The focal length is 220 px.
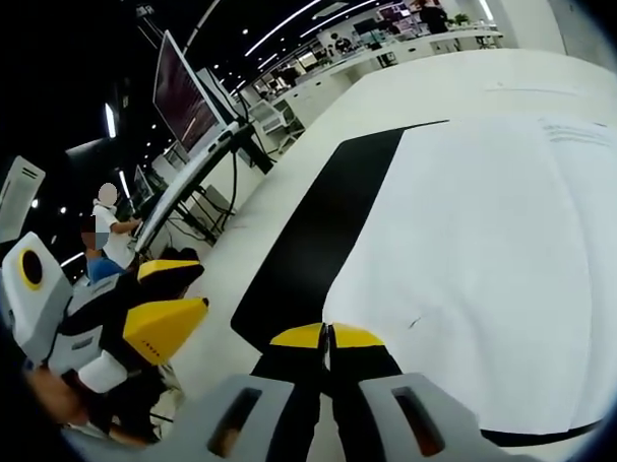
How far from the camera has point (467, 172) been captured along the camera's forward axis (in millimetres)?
143

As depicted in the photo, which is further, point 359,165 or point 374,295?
point 359,165

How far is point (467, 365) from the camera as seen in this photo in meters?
0.07

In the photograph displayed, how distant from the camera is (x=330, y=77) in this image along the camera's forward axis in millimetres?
1911

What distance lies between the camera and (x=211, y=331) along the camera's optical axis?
212 mm

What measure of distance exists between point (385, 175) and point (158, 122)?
596.9 centimetres

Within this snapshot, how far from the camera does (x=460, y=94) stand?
23.7 cm

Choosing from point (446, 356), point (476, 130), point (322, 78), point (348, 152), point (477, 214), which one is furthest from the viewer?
point (322, 78)

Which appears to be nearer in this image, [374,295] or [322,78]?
[374,295]

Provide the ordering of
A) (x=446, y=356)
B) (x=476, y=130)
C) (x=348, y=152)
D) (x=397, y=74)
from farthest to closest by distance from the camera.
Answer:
(x=397, y=74), (x=348, y=152), (x=476, y=130), (x=446, y=356)

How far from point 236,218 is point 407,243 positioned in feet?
1.05

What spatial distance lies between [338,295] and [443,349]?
0.275 feet

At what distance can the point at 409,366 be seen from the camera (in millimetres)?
89

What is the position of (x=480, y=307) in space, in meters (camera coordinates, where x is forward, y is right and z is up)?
(0.082, 0.091, -0.041)

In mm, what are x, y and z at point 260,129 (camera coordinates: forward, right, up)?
(3007, -755, 1566)

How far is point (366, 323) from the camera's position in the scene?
123 millimetres

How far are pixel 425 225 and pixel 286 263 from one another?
0.14 meters

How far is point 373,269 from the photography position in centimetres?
14.7

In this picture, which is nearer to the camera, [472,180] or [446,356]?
[446,356]

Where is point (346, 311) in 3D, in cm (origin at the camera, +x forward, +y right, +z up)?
(13.8, 2.5, -5.5)

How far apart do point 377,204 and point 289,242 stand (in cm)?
10.2

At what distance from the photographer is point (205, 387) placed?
0.522 feet

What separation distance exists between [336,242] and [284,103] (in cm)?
312.2
